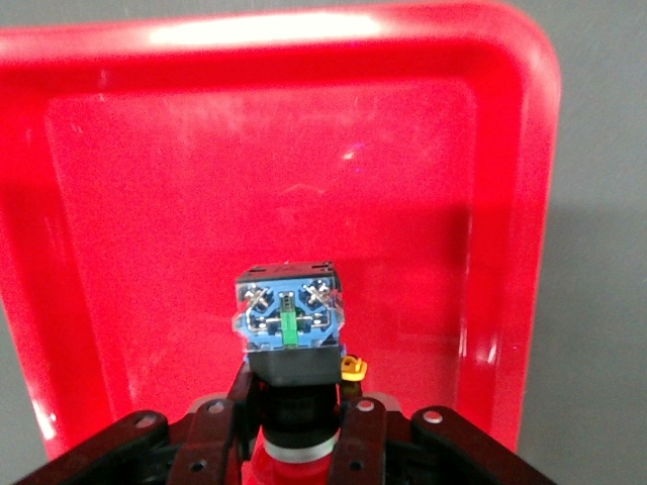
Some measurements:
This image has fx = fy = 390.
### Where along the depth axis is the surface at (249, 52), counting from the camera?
6.6 inches

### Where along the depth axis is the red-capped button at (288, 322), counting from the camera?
5.1 inches

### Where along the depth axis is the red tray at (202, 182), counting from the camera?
8.0 inches

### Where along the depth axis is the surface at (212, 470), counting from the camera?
3.3 inches

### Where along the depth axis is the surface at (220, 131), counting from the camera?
7.7 inches

